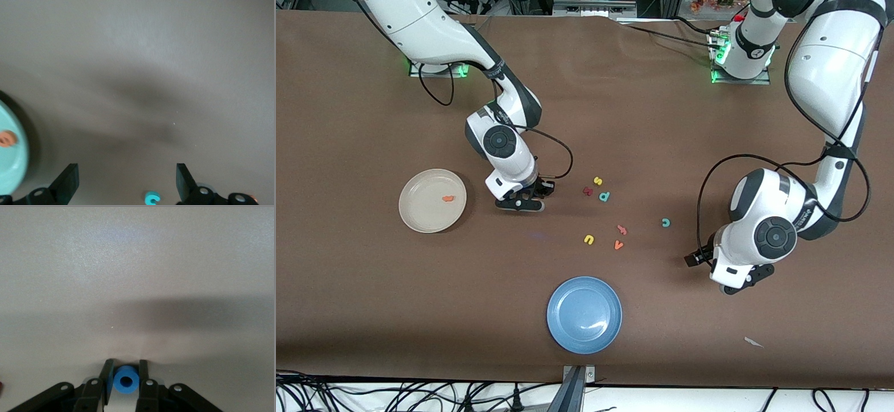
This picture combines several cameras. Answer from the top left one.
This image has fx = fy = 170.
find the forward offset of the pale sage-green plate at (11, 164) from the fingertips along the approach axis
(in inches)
Still 3.6 in.

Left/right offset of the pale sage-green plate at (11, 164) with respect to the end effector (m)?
Probably 0.190 m left.

